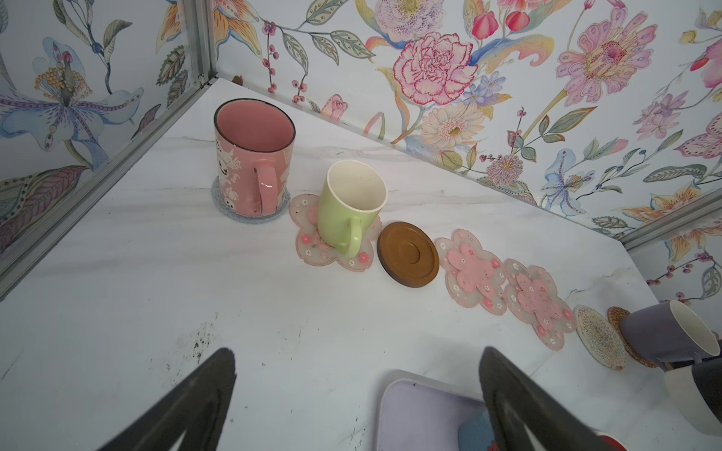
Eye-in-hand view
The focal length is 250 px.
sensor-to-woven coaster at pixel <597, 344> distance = 18.0 inches.
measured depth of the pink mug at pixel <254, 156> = 10.5 inches.
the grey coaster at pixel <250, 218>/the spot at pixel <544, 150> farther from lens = The spot at pixel <544, 150>.
